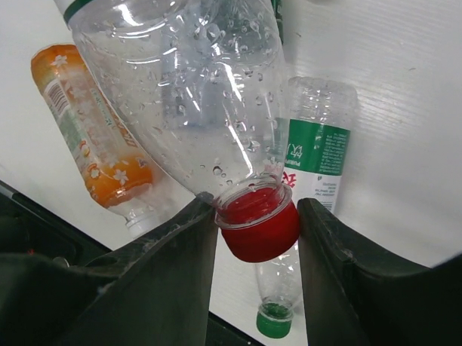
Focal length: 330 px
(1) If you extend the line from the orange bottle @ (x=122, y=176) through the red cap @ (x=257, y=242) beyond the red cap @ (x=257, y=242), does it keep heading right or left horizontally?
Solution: right
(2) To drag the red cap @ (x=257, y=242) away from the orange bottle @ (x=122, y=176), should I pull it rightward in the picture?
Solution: yes
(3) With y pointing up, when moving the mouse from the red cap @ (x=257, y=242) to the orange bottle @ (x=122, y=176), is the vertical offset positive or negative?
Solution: positive
